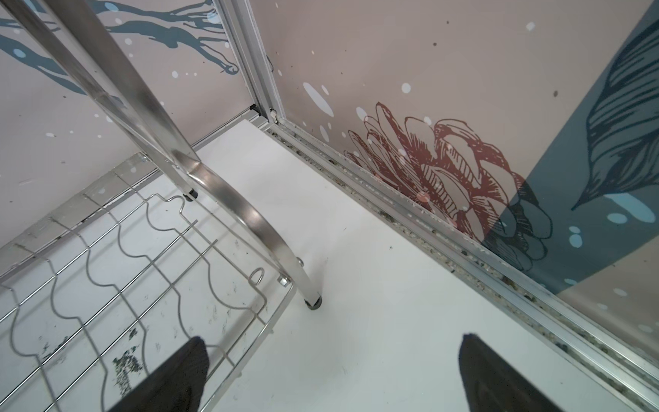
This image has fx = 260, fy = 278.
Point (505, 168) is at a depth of 22.9 centimeters.
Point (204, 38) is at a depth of 38.5 centimeters.
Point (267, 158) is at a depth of 38.7 centimeters.
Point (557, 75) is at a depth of 16.1 centimeters.
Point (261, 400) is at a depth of 22.5 centimeters.
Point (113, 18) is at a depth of 31.3 centimeters.
